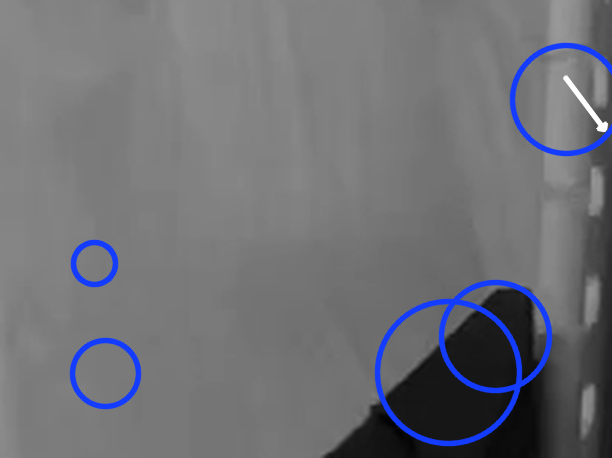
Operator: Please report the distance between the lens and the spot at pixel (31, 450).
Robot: About 6.9 in.
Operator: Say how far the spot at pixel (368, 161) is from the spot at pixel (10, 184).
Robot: About 2.5 in.
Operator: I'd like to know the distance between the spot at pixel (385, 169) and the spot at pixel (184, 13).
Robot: About 1.7 in.
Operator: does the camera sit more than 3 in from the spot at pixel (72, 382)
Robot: Yes.
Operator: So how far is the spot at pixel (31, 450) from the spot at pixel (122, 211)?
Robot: About 1.7 in.
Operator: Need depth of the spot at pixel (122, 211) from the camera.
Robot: About 6.6 in.
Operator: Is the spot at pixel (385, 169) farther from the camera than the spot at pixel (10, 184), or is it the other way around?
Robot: The spot at pixel (10, 184).
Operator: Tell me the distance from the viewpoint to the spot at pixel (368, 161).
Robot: About 5.8 in.
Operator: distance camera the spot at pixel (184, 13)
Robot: About 6.3 in.
